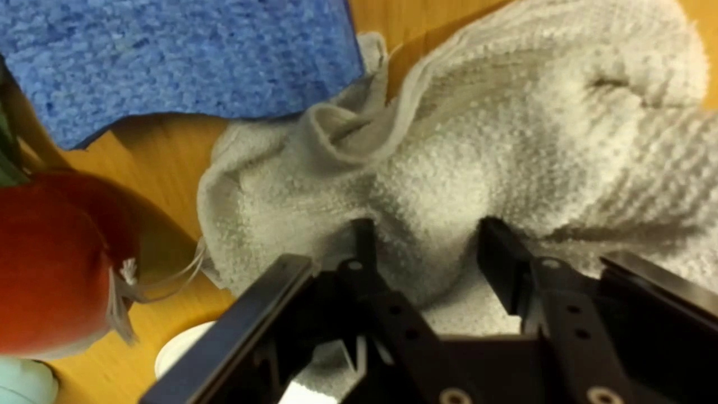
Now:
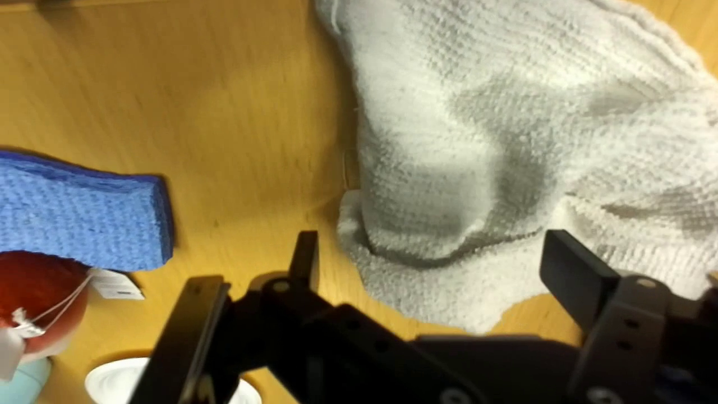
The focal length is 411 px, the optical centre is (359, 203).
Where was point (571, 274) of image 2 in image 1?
on the gripper
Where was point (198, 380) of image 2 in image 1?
on the gripper
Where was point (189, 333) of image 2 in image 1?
on the gripper
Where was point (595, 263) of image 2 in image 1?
on the gripper
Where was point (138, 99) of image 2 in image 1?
out of view
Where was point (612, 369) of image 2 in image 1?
on the gripper
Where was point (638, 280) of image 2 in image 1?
on the gripper
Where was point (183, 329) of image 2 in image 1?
on the gripper
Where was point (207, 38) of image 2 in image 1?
out of view
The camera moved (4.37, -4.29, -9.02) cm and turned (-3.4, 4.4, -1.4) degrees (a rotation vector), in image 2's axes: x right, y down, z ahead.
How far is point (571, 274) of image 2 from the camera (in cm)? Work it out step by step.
Same point in image 1: it moves with the camera, so can't triangulate
Estimated depth ~ 13.3 cm
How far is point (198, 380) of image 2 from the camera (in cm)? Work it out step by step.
Same point in image 1: it moves with the camera, so can't triangulate
Estimated depth ~ 7.9 cm
